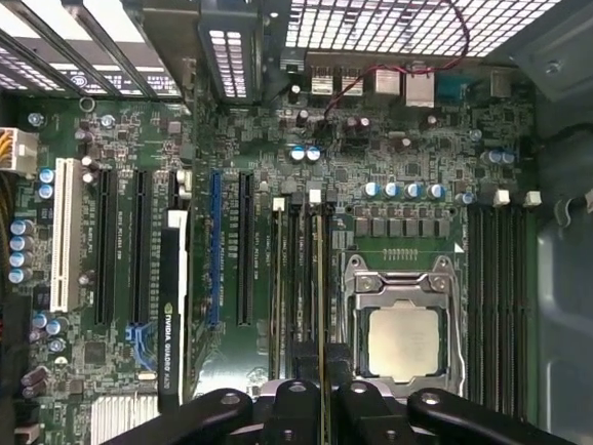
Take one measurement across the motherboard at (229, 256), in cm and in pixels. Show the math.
Physical span ≈ 31.5 cm
Edge pixels: (11, 271), (533, 237)
Span in pixels = √((533 - 11)² + (271 - 237)²) = 523 px
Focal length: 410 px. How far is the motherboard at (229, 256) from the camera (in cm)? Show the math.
Depth = focal length · physical span / span in pixels = 410 · 31.5 / 523 = 24.7 cm
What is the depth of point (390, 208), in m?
0.253
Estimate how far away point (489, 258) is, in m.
0.254
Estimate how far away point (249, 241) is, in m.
0.244
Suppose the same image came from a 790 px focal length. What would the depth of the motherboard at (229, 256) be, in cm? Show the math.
Depth = focal length · physical span / span in pixels = 790 · 31.5 / 523 = 47.6 cm
